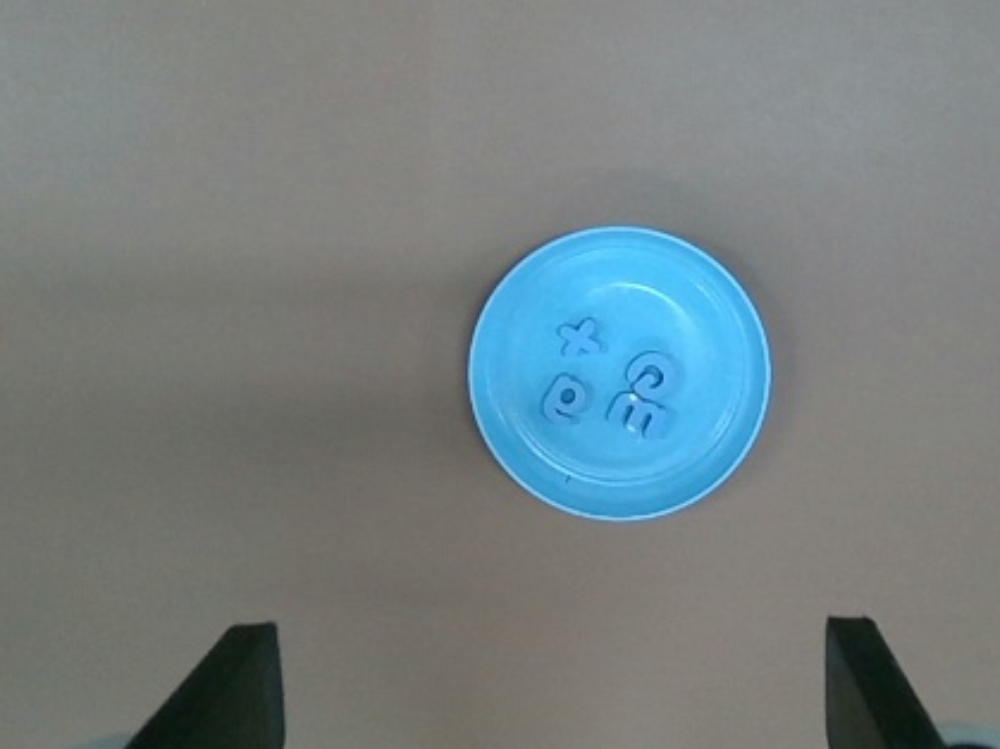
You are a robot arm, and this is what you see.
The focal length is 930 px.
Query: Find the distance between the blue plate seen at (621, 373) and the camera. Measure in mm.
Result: 625mm
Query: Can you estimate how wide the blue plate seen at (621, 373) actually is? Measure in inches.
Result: 7.8in
